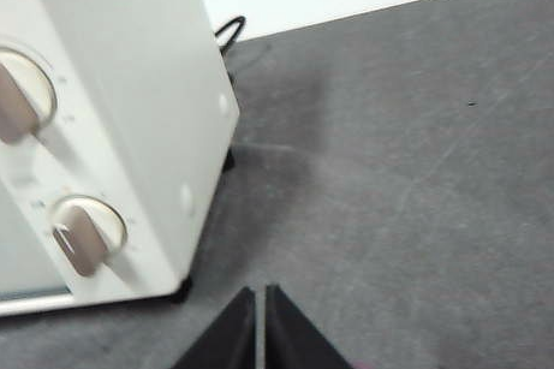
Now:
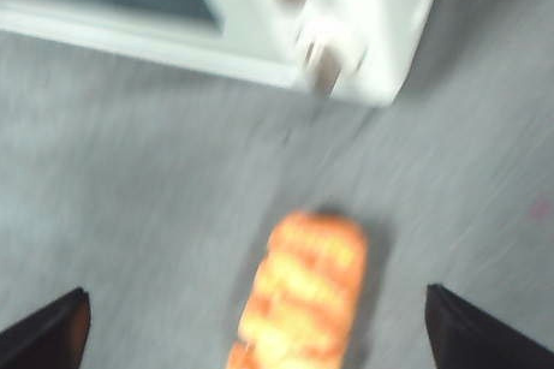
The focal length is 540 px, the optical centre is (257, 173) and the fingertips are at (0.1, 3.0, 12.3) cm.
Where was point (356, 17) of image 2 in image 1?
[93, 167]
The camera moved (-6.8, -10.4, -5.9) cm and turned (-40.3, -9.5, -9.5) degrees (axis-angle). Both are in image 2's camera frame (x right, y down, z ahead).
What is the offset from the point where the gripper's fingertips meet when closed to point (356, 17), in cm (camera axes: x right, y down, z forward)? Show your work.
Same point in image 1: (93, 167)
Lens distortion: small
Without the rotation = (93, 167) rotated by (40.3, 9.5, 9.5) degrees = (196, -315)
Parallax in y = -315 - 17 = -332 px
Pixels from centre = -315 - 173 = -488 px
Depth = (focal length * move down - pixels from centre * move ahead) / parallax = (540 * (-10.4) - (-488) * (-5.9)) / (-332) = (-5616 - 2879.2) / (-332) = -8495.2 / (-332) = 25.6 cm
Right of the camera = (x - centre x) * depth / focal length = (356 - 257) * 25.6 / 540 = 4.7 cm
Down from the camera = (y - centre y) * depth / focal length = (17 - 173) * 25.6 / 540 = -7.4 cm
From the fingertips = (right, down, depth) - fingertips = (4.7, -7.4, 25.6) - (0.1, 3.0, 12.3) = (4.6, -10.4, 13.3) cm
Would the fingertips close on that exact spot? no
